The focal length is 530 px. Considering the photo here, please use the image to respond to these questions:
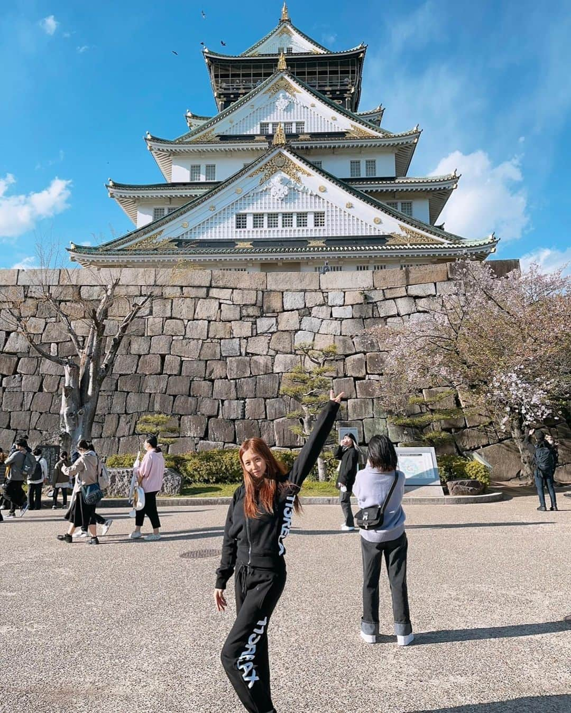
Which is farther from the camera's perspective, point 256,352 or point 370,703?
point 256,352

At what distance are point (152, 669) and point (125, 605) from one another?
1.37 metres

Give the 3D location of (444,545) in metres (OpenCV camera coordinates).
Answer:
(2.05, 2.44, 6.82)

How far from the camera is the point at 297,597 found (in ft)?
15.7

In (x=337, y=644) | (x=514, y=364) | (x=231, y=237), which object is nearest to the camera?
(x=337, y=644)

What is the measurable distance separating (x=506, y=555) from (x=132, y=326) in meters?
13.3

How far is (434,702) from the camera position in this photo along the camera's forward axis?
2.85 m

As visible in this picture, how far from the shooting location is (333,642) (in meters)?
3.71

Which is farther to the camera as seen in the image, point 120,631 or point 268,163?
point 268,163

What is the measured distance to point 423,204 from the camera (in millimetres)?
27703

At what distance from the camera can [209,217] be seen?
2228cm

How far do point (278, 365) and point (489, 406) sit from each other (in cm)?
626

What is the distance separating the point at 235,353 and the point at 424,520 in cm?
904

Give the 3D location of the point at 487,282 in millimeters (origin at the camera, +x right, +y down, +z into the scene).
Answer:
(6012, -2208, 15758)

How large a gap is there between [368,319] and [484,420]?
457 centimetres

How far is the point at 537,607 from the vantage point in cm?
443

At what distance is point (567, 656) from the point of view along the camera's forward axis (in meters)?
3.45

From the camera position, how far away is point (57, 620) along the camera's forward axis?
4219 millimetres

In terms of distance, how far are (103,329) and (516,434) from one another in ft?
35.6

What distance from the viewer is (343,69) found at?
1330 inches

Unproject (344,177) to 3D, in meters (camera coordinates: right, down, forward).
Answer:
(3.18, -9.58, 28.30)

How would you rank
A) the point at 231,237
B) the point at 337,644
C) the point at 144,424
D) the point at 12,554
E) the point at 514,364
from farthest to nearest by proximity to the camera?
1. the point at 231,237
2. the point at 144,424
3. the point at 514,364
4. the point at 12,554
5. the point at 337,644

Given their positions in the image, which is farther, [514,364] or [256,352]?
[256,352]
